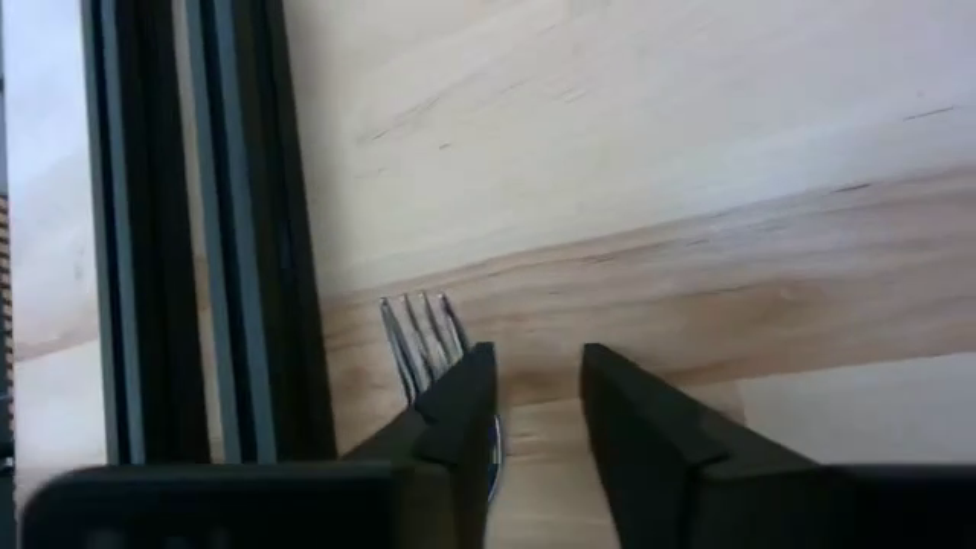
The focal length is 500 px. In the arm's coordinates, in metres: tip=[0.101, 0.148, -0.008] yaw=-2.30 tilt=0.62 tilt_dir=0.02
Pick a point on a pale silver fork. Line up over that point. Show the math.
Pale silver fork: pixel (427, 343)
Spot straight below the gripper: (546, 363)
Offset right in the picture ≈ -0.032 m
Offset up in the picture ≈ 0.005 m
Picture right, in the arm's axes = (cos(yaw), sin(yaw)) = (cos(-2.30), sin(-2.30)) = (-0.666, -0.746)
Picture up, in the arm's axes = (-sin(yaw), cos(yaw)) = (0.746, -0.666)
Move = offset right · picture right + offset up · picture up = -0.032 · (-0.666, -0.746) + 0.005 · (0.746, -0.666) = (0.025, 0.021) m
New position = tip + move = (0.101, 0.148) + (0.025, 0.021) = (0.126, 0.169) m
Distance to move = √(0.025² + 0.021²) = 0.033 m
Already lined up (within 0.02 m)? 0.033 ≥ 0.02, so no
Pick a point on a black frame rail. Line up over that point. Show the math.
Black frame rail: pixel (229, 229)
Spot straight below the gripper: (546, 363)
Offset right in the picture ≈ -0.086 m
Offset up in the picture ≈ 0.036 m
Picture right, in the arm's axes = (cos(yaw), sin(yaw)) = (cos(-2.30), sin(-2.30)) = (-0.666, -0.746)
Picture up, in the arm's axes = (-sin(yaw), cos(yaw)) = (0.746, -0.666)
Move = offset right · picture right + offset up · picture up = -0.086 · (-0.666, -0.746) + 0.036 · (0.746, -0.666) = (0.084, 0.040) m
New position = tip + move = (0.101, 0.148) + (0.084, 0.040) = (0.185, 0.188) m
Distance to move = √(0.084² + 0.040²) = 0.093 m
Already lined up (within 0.02 m)? 0.093 ≥ 0.02, so no
